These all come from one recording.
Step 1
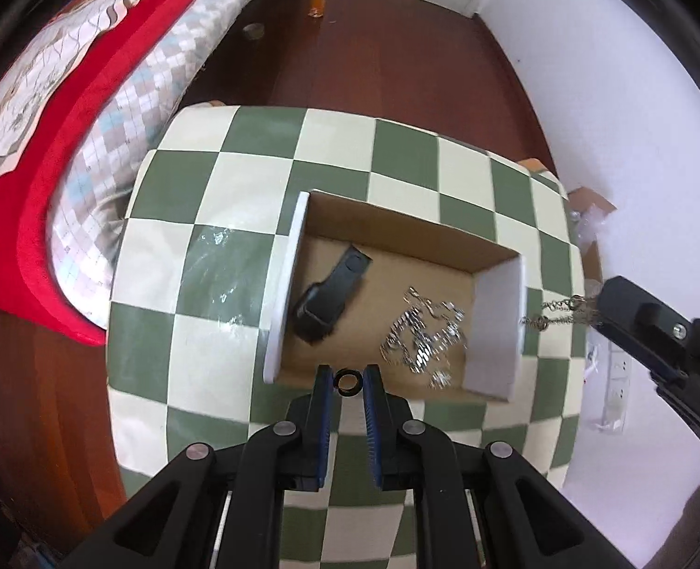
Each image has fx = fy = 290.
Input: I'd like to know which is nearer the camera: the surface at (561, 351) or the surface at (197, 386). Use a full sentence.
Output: Comparing the surface at (561, 351) and the surface at (197, 386), the smaller distance from the camera belongs to the surface at (197, 386).
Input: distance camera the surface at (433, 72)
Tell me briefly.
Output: The surface at (433, 72) is at a depth of 94.9 cm.
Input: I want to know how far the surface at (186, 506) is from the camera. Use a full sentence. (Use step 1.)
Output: The range from the camera to the surface at (186, 506) is 3.9 cm.
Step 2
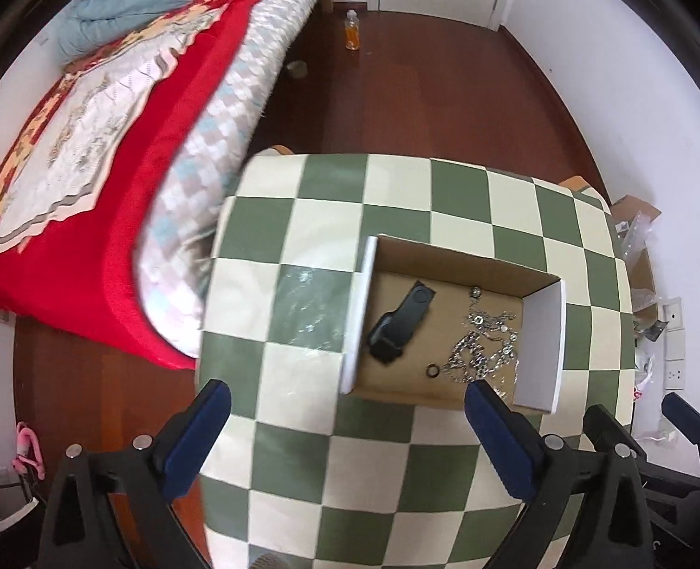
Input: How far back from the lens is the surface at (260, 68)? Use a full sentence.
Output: The surface at (260, 68) appears at a camera distance of 41.4 cm.
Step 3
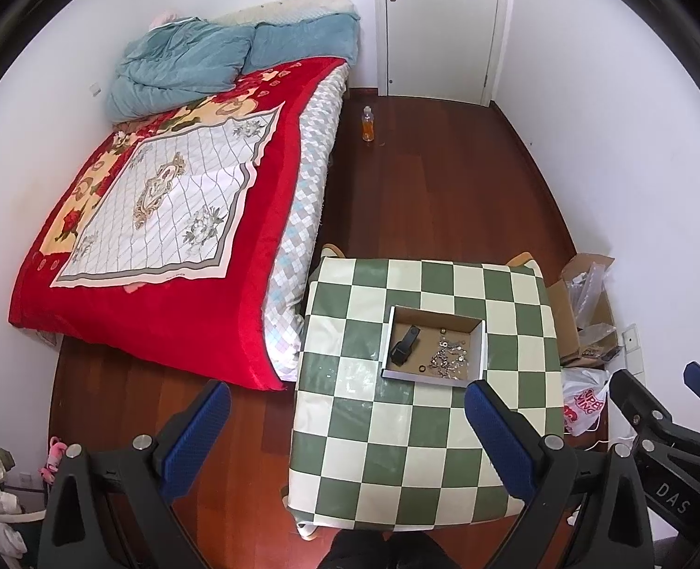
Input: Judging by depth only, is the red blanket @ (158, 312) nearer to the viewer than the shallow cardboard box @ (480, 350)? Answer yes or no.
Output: no
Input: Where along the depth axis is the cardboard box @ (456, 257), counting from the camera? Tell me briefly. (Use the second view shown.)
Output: The scene depth at the cardboard box @ (456, 257) is 22.3 cm.
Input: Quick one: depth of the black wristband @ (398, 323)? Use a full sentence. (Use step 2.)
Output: The black wristband @ (398, 323) has a depth from the camera of 22.1 cm.
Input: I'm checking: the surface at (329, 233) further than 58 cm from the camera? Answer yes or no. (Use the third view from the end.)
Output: no
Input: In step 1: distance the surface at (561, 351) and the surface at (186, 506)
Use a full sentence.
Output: Measured in 3D, the distance from the surface at (561, 351) to the surface at (186, 506) is 39.6 cm.
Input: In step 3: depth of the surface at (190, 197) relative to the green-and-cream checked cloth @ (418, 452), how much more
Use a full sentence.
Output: From the camera, the surface at (190, 197) is more distant than the green-and-cream checked cloth @ (418, 452) by 31.8 cm.
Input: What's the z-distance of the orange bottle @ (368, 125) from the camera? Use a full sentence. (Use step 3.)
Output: The orange bottle @ (368, 125) lies at roughly 151.4 cm from the camera.
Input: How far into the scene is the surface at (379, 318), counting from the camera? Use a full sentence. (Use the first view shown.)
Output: From where the picture was taken, the surface at (379, 318) is about 24.2 cm away.
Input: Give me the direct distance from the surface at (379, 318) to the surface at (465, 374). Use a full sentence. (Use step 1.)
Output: The surface at (379, 318) and the surface at (465, 374) are 10.2 cm apart.
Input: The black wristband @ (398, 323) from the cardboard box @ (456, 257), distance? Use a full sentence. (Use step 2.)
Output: The distance separating the black wristband @ (398, 323) and the cardboard box @ (456, 257) is roughly 7.2 cm.
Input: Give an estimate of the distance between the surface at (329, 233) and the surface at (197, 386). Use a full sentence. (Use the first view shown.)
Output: The Euclidean distance from the surface at (329, 233) to the surface at (197, 386) measures 17.1 cm.
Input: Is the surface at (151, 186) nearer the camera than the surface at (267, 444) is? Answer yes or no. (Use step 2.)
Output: no
